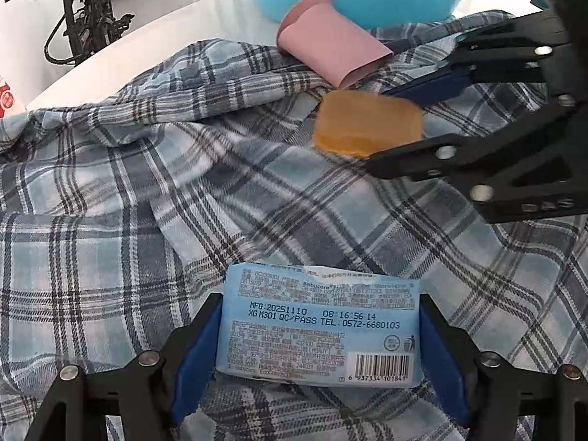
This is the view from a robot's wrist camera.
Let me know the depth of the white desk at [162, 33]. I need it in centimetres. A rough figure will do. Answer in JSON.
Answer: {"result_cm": 26}
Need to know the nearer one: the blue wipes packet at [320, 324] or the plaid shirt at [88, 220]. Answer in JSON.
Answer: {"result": "blue wipes packet"}
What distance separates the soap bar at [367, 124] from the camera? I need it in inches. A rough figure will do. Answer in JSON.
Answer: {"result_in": 6}
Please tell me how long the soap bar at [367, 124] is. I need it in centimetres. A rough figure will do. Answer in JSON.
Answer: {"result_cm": 6}
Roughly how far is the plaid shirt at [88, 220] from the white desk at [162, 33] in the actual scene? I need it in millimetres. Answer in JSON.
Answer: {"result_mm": 250}
